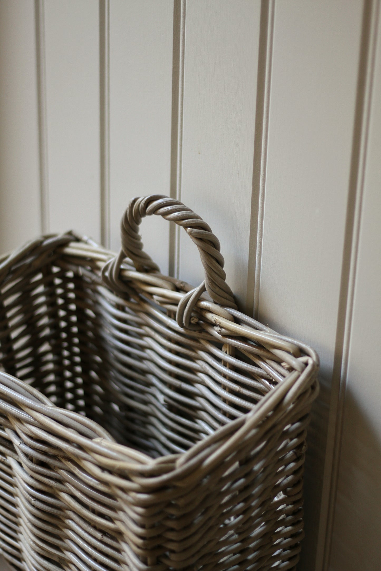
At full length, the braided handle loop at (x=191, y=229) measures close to 13.0 cm.
